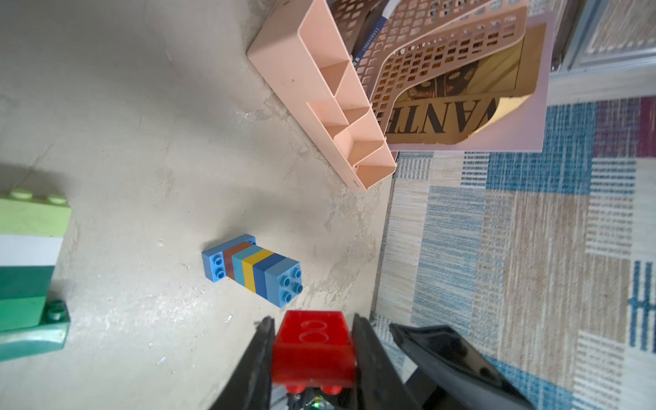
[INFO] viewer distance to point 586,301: 48.9 centimeters
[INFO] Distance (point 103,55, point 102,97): 3.1 centimeters
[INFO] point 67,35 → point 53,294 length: 18.6 centimeters
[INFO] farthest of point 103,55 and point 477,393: Point 103,55
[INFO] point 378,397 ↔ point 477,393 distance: 12.7 centimeters
